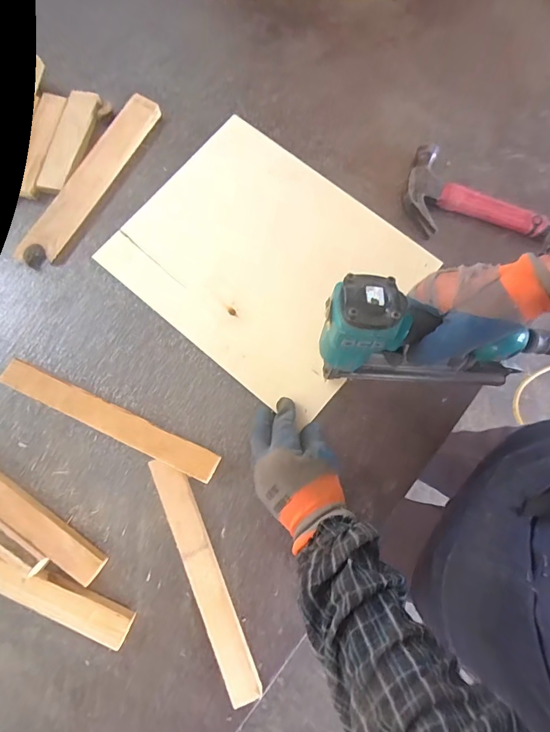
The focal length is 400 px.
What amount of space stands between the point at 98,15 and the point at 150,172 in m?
0.366

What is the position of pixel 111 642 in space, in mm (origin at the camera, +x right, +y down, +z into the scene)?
(-182, 307, 443)

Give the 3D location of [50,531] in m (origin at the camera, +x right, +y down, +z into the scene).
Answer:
(-0.260, 0.192, 0.464)

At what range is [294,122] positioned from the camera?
582mm

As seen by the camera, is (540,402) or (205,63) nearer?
(205,63)

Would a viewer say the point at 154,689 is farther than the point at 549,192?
No

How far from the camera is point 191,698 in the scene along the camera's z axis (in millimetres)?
461

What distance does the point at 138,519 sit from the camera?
0.481 m

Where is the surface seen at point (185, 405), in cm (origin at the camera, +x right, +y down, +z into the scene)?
(-11.4, 5.1, 50.9)

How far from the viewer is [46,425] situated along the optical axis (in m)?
0.502

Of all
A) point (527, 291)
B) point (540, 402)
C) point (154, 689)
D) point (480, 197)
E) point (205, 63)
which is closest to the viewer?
point (527, 291)

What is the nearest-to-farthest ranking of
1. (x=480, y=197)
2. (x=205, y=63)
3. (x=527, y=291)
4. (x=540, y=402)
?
(x=527, y=291), (x=480, y=197), (x=205, y=63), (x=540, y=402)

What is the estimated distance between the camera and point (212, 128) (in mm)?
591

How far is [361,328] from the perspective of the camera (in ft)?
1.107

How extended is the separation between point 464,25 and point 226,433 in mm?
712

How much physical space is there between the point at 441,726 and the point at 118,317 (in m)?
0.514

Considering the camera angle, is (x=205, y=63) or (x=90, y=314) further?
(x=205, y=63)

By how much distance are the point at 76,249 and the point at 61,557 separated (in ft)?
1.284

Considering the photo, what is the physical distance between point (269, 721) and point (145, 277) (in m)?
1.297

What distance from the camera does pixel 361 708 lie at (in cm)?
29.3

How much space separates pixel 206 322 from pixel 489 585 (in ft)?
1.524

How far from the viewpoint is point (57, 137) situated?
572 millimetres

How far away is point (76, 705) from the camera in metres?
0.454
